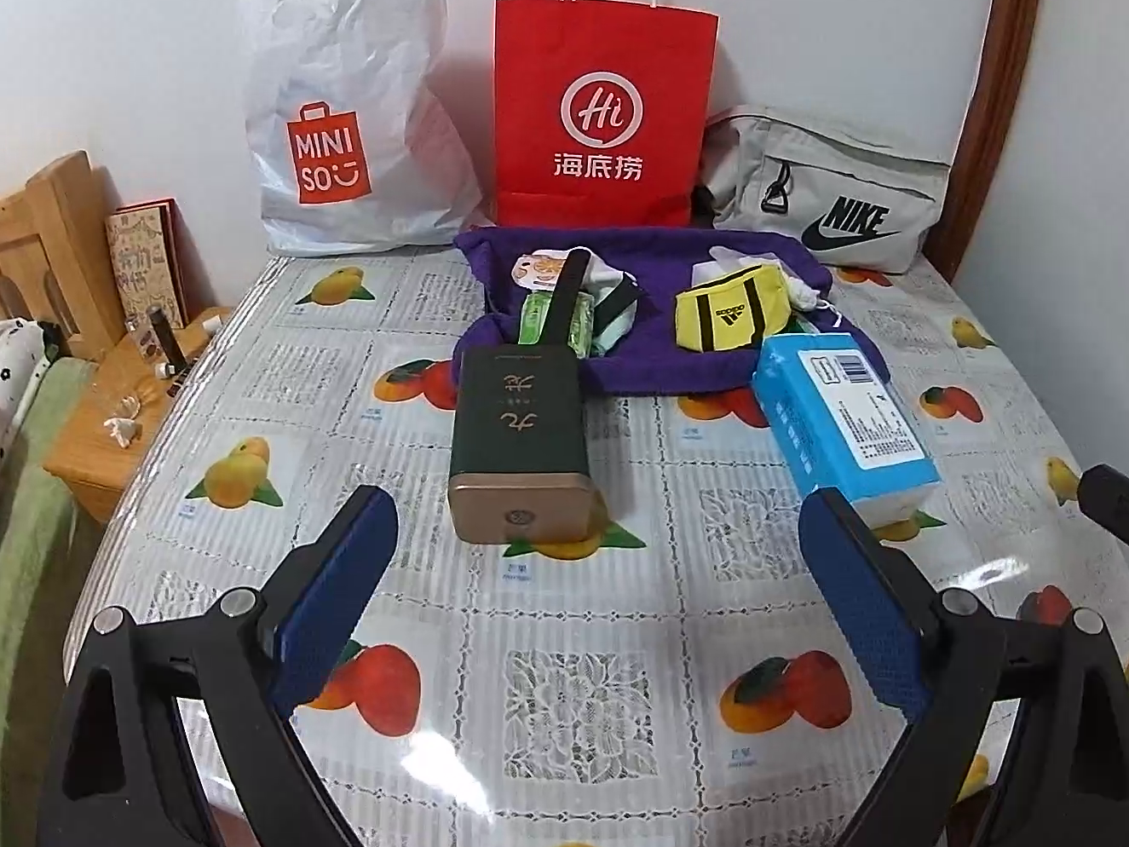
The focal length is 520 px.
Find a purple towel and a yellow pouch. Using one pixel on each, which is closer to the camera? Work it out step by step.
Purple towel: pixel (647, 360), depth ≈ 39.5 cm
Yellow pouch: pixel (722, 314), depth ≈ 45.3 cm
Depths: 39.5 < 45.3
Closer: purple towel
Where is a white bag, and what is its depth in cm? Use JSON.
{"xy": [362, 164], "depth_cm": 44.3}
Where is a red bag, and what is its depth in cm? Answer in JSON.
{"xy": [599, 88], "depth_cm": 49.1}
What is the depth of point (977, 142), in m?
0.62
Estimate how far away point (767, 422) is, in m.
0.40
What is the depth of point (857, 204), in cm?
56.4
